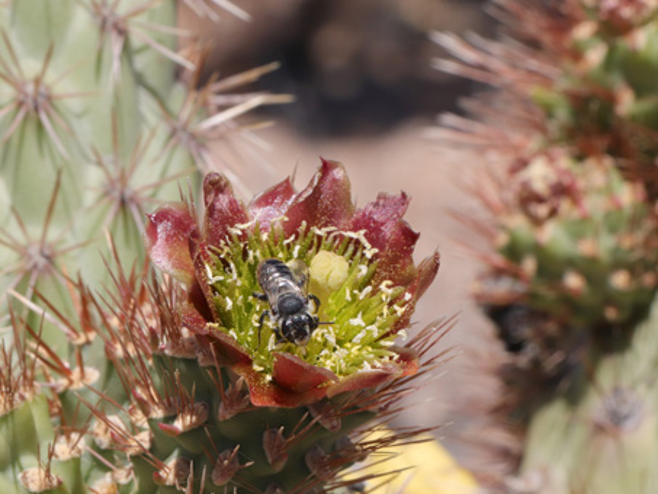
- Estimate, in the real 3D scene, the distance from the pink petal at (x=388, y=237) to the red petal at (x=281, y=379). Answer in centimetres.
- Around 2.6 cm.
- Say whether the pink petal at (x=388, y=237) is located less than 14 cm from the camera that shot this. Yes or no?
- no
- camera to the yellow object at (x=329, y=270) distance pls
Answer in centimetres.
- Estimated at 18.3 cm.
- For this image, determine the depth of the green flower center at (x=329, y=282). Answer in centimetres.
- Depth: 18.4 cm.
